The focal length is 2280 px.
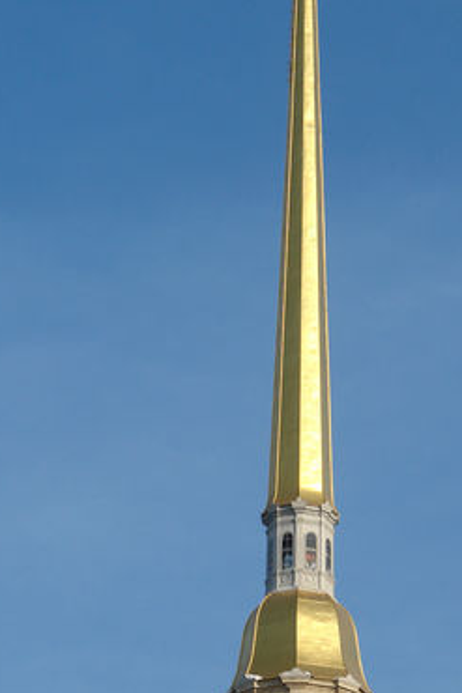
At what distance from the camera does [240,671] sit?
71.6 metres

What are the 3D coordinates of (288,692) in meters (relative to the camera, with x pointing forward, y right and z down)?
(69.75, 1.78, 10.65)

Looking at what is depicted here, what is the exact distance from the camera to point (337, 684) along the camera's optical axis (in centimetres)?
6990

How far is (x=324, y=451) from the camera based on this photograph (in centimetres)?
7799

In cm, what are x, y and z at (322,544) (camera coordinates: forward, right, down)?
(7474, 301, 652)

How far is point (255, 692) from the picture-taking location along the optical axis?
70.3 m

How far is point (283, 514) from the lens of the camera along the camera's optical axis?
75.5 m

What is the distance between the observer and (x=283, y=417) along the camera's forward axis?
79116 mm

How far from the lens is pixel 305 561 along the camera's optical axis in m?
74.0

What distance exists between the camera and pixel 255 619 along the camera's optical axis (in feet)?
238

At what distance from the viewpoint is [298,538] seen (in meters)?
74.5
